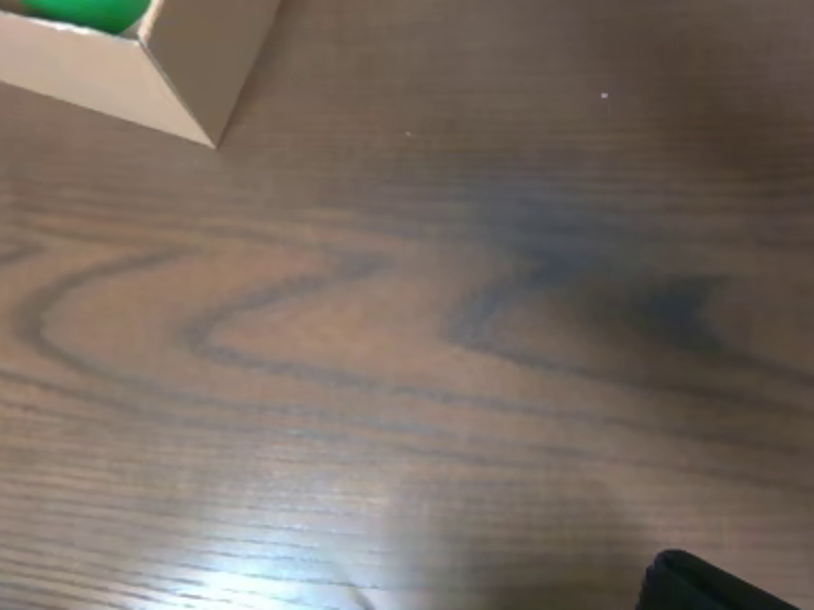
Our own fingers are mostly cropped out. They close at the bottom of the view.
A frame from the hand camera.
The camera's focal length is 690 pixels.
### Lining up with the green roll at pixel (92, 9) — what's the left/right and up/down move for the gripper, in millimeters?
left by 110 and up by 86

### Should the end effector go left or right so it's aligned with the box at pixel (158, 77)?
left

